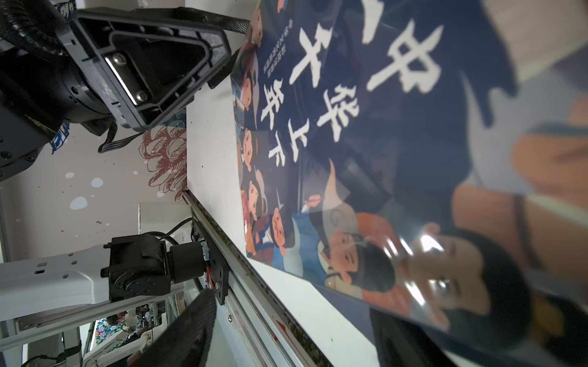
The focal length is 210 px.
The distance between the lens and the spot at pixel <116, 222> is five hundred sixty-eight millimetres.
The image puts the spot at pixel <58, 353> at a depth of six hundred eleven millimetres.
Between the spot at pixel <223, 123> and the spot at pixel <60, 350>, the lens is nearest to the spot at pixel <223, 123>.
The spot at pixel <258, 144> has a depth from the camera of one hundred fifty-five millimetres.
